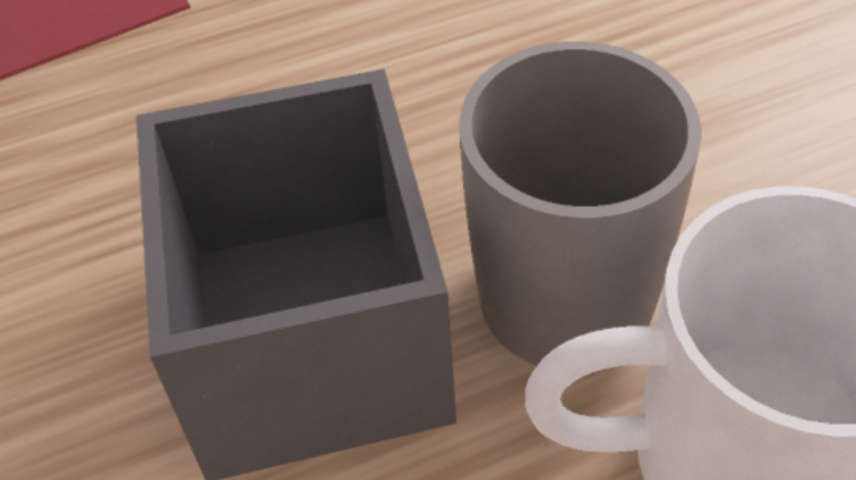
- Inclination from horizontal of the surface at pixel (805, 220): 90 degrees
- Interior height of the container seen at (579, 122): 8.6 centimetres
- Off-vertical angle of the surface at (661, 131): 1 degree
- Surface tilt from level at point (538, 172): 86 degrees
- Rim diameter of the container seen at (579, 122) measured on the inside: 6.3 centimetres
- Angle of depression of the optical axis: 53 degrees
